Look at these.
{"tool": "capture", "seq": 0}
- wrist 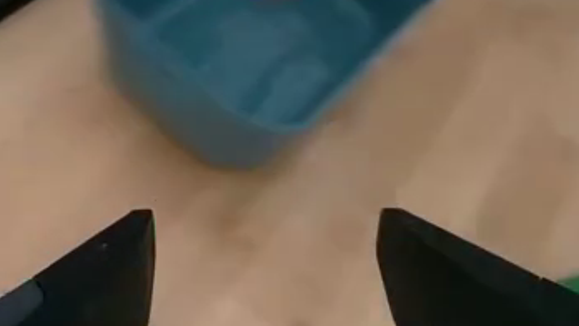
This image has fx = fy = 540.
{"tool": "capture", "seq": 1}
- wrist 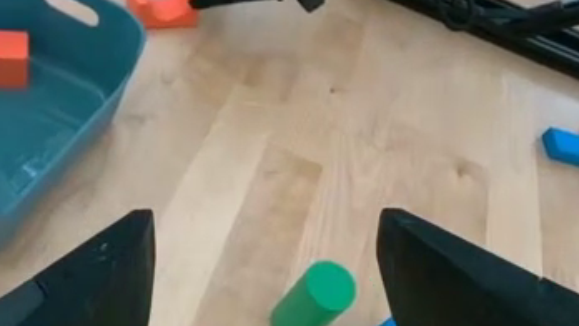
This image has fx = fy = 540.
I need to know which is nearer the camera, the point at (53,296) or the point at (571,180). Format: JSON {"answer": "point at (53,296)"}
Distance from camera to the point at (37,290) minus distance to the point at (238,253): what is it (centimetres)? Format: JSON {"answer_cm": -29.6}
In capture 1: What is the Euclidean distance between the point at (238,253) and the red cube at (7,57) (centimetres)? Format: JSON {"answer_cm": 21.5}
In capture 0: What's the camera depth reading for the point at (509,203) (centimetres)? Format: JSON {"answer_cm": 36.9}
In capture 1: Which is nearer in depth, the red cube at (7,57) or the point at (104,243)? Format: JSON {"answer": "point at (104,243)"}
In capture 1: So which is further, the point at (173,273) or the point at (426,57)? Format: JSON {"answer": "point at (426,57)"}
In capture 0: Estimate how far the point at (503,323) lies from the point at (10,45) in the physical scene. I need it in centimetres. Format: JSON {"answer_cm": 30.9}
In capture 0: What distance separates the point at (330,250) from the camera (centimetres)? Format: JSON {"answer_cm": 31.1}
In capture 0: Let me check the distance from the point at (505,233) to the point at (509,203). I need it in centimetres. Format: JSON {"answer_cm": 2.3}
